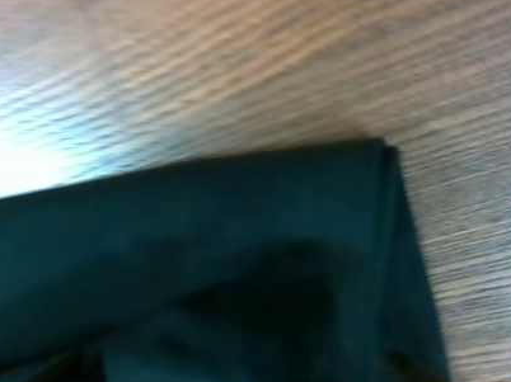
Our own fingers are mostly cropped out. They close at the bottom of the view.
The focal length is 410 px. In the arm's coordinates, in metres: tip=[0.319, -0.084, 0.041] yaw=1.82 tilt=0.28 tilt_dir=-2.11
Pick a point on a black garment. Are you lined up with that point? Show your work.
Black garment: pixel (225, 268)
Going straight down, the gripper lands at: (266, 285)
Gap right in the image: about -0.014 m
Gap up in the image: about 0.005 m
Image right, in the arm's axes = (cos(yaw), sin(yaw)) = (cos(1.82), sin(1.82)) = (-0.247, 0.969)
Image up, in the arm's axes = (-sin(yaw), cos(yaw)) = (-0.969, -0.247)
Move = gap right * image right + gap up * image up = -0.014 * (-0.247, 0.969) + 0.005 * (-0.969, -0.247) = (-0.001, -0.015) m
Goal = tip + move = (0.319, -0.084) + (-0.001, -0.015) = (0.318, -0.099) m
Length of the move = sqrt((-0.001)^2 + (-0.015)^2) = 0.015 m
Lined up (within 0.02 m)? 0.015 < 0.02, so yes
